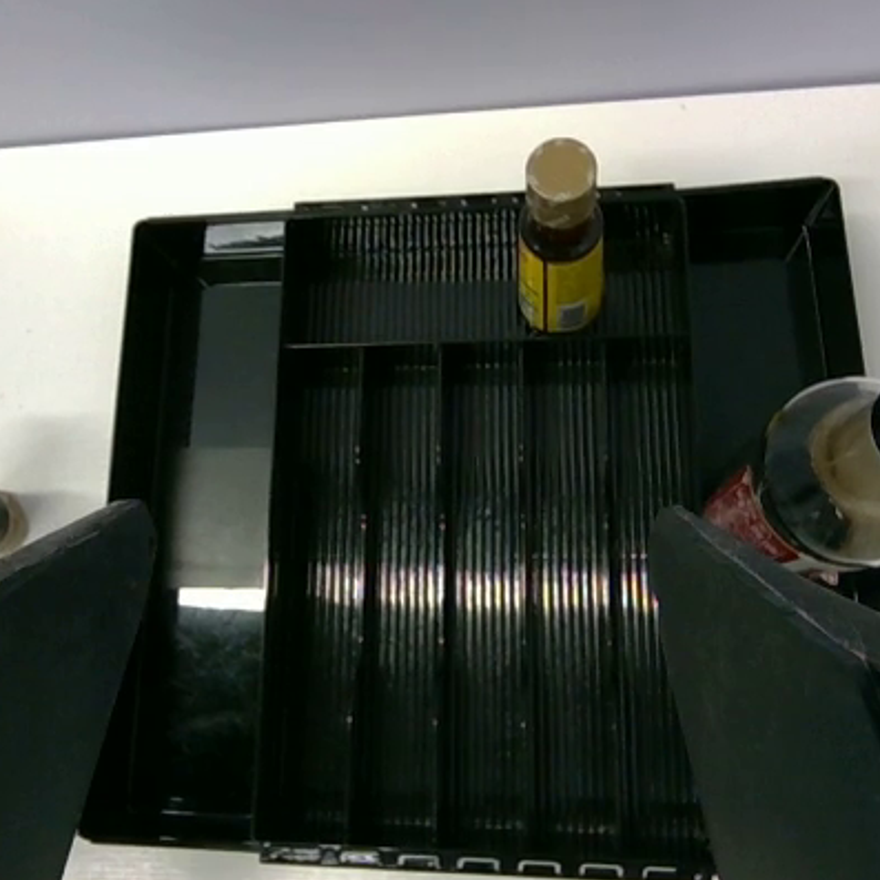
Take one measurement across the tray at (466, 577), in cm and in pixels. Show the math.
True size ≈ 33.0 cm
Edge pixels: (450, 869), (504, 195)
Size in pixels = √((504 - 450)² + (869 - 195)²) = 676 px
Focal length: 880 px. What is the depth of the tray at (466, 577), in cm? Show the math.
Depth = focal length · true size / size in pixels = 880 · 33.0 / 676 = 43.0 cm
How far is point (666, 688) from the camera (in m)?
0.436
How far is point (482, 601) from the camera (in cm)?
45.6
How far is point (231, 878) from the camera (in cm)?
44.6
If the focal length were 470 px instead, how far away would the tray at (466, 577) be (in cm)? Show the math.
Depth = focal length · true size / size in pixels = 470 · 33.0 / 676 = 22.9 cm
